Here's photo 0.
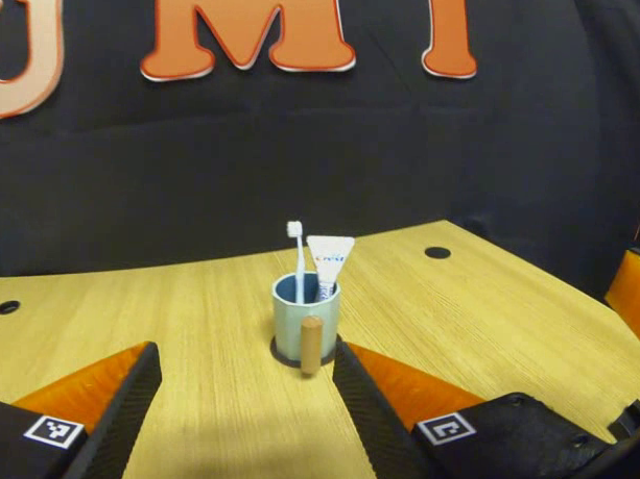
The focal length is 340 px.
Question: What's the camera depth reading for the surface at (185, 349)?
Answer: 0.334 metres

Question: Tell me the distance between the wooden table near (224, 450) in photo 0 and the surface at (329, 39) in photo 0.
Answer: 0.573 metres

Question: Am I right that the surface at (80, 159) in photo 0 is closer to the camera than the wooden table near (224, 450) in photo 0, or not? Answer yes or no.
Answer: no

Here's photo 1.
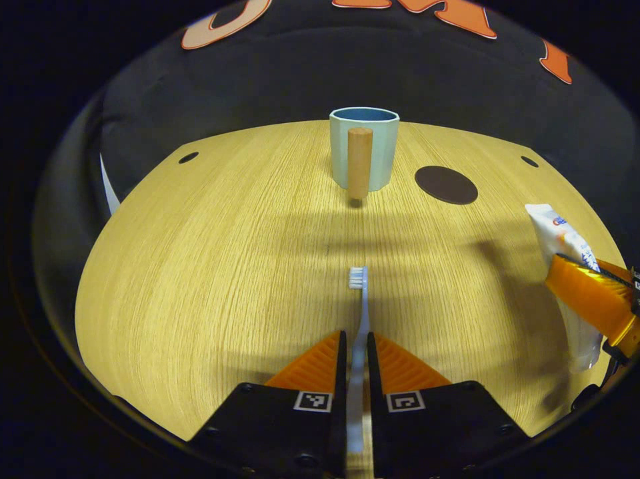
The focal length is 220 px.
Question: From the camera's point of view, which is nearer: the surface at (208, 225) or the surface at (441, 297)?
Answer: the surface at (441, 297)

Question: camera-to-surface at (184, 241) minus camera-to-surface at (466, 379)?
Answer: 0.111 metres

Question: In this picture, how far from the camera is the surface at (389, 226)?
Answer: 0.186 metres

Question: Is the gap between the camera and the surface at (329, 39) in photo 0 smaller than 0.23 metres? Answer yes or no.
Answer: no

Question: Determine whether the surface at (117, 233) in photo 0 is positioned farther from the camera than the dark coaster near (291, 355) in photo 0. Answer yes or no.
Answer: yes

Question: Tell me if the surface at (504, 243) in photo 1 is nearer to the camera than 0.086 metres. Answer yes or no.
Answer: no

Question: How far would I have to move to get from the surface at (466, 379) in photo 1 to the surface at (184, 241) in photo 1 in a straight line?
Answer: 0.294 metres

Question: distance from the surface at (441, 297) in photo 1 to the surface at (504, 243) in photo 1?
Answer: 0.106 metres

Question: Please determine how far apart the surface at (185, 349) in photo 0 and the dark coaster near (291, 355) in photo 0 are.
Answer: 0.120 metres

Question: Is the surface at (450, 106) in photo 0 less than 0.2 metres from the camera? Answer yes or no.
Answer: no

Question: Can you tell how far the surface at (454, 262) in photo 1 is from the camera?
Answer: 0.153 metres

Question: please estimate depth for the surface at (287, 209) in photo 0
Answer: 0.517 metres

